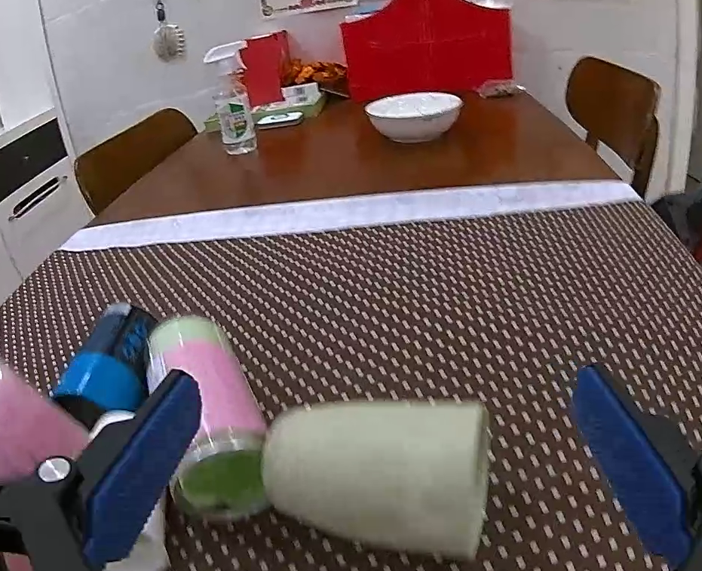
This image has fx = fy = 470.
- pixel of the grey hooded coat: not found
